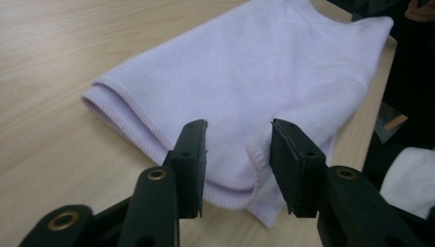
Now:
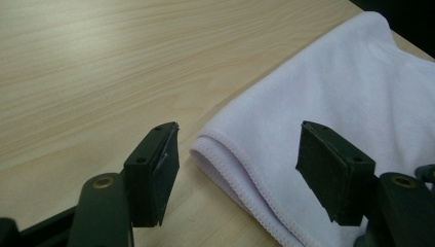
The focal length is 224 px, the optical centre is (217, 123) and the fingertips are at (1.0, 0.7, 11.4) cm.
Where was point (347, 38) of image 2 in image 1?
[262, 6]
